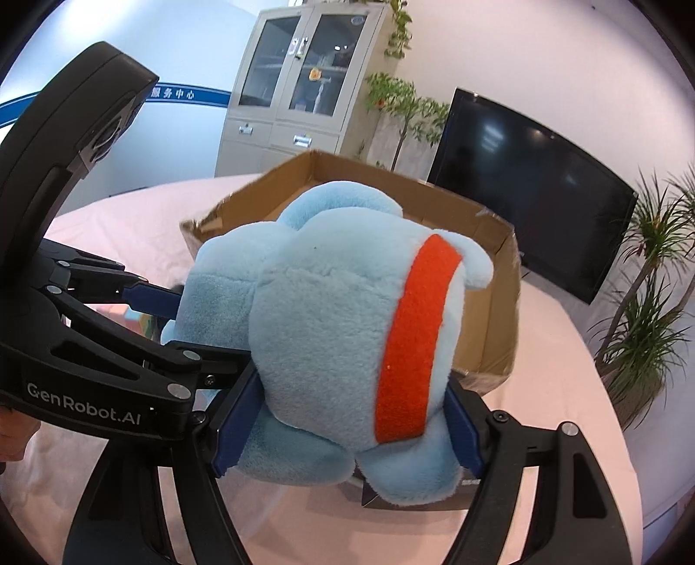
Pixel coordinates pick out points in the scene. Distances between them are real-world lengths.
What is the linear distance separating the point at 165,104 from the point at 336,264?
1597 millimetres

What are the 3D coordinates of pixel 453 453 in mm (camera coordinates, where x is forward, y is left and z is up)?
(79, -40, -61)

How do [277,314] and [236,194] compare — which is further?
[236,194]

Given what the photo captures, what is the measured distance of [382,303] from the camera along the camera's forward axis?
8.7cm

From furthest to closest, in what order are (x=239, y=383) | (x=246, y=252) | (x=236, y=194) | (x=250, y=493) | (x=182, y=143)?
(x=182, y=143)
(x=236, y=194)
(x=250, y=493)
(x=246, y=252)
(x=239, y=383)

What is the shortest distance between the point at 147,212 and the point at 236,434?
631mm

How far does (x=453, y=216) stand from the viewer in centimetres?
45.0

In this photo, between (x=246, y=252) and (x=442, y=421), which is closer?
(x=442, y=421)

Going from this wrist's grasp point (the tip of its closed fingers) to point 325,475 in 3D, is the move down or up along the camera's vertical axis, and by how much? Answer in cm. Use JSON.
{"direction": "down", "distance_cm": 4.3}

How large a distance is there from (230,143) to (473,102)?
1350 millimetres

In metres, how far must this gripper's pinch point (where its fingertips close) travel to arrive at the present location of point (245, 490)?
0.145

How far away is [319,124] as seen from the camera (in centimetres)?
109.8

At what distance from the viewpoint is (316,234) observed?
10.1cm

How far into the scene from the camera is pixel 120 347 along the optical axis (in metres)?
0.065

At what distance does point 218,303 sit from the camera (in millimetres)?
118

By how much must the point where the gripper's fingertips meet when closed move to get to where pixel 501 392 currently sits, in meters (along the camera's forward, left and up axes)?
(0.193, -0.228, -0.117)

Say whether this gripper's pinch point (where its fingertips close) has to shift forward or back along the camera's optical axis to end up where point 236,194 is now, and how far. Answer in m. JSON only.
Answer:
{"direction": "forward", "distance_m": 0.245}

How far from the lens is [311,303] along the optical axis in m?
0.090

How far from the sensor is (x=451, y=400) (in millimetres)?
85

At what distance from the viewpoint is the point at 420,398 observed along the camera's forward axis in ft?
0.272

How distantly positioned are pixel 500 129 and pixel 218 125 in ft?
5.141

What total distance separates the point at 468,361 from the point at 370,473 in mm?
261

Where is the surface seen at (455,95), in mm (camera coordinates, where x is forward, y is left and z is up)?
(896, -497, 865)

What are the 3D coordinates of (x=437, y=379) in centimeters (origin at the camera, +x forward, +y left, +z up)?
(8.7, -3.3, -3.2)

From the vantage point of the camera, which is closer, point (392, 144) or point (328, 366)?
point (328, 366)

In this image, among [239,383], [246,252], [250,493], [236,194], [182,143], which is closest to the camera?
[239,383]

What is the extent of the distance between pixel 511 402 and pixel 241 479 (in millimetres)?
355
